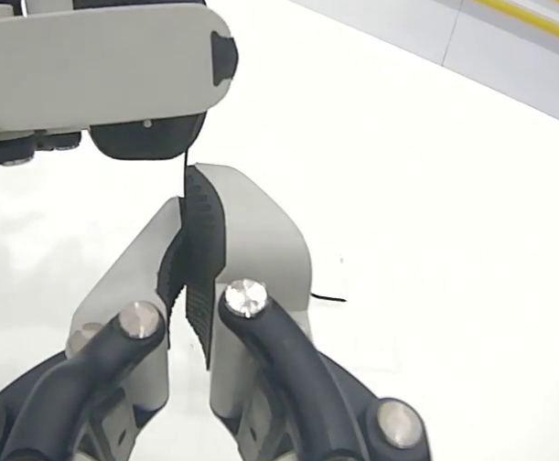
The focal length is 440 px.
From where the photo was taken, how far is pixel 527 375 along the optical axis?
31.3 cm

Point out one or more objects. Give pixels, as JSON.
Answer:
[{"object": "zip tie", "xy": [184, 174]}, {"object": "short thin black strand", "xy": [327, 297]}]

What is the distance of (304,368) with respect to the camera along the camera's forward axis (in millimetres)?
78

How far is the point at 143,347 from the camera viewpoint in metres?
0.08

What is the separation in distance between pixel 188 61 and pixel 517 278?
1.070 feet

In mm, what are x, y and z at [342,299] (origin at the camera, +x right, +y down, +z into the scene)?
(35, 46, 299)

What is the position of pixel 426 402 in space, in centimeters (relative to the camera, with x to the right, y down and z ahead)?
(8.1, 10.0, 28.6)

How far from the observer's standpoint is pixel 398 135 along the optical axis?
15.26 inches

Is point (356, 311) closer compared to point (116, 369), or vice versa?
point (116, 369)

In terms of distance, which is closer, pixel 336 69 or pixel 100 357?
pixel 100 357

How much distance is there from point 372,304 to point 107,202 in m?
0.19

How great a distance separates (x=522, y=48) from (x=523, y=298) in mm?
1772

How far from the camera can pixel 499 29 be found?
1.79 m

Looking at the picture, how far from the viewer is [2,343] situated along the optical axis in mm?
227

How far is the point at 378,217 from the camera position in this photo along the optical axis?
34.0cm

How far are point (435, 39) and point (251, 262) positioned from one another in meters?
1.78

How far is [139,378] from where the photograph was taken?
0.274ft

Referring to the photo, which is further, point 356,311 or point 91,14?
point 356,311
